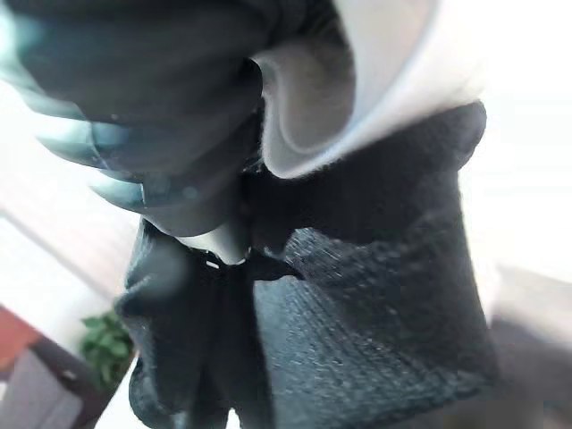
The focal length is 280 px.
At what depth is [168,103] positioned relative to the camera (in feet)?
0.160

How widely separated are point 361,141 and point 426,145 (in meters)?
0.015

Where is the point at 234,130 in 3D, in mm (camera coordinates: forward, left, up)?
(63, 8, 21)

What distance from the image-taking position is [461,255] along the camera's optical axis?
0.069m

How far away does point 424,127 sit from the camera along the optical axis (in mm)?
62

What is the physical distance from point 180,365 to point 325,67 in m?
0.089

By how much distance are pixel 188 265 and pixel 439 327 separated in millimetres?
71

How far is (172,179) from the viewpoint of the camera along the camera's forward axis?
0.060 meters

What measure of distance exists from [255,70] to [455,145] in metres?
0.048

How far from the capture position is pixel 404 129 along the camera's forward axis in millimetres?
61

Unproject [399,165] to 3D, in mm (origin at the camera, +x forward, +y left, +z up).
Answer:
(64, -28, 14)

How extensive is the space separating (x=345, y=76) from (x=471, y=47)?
2.5 centimetres

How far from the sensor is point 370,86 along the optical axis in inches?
2.07

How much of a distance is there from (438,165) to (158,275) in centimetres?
7.9

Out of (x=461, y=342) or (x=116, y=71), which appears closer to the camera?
(x=116, y=71)

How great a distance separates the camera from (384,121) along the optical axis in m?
0.058

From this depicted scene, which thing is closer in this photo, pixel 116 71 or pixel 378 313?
pixel 116 71

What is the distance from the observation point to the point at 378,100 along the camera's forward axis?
0.053m

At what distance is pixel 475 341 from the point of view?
69 mm

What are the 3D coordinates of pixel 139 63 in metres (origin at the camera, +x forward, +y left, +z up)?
(0.043, 0.020, 0.024)

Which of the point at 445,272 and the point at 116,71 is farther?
the point at 445,272
